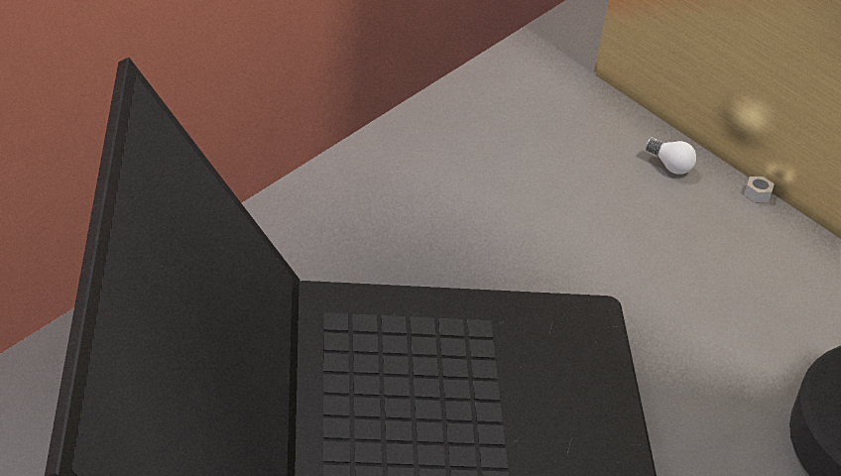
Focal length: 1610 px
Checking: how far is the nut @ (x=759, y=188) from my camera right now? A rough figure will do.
Roughly 121 cm.
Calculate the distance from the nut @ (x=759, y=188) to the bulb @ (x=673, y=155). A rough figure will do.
Roughly 7 cm.
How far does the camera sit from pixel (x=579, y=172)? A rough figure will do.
Roughly 122 cm.
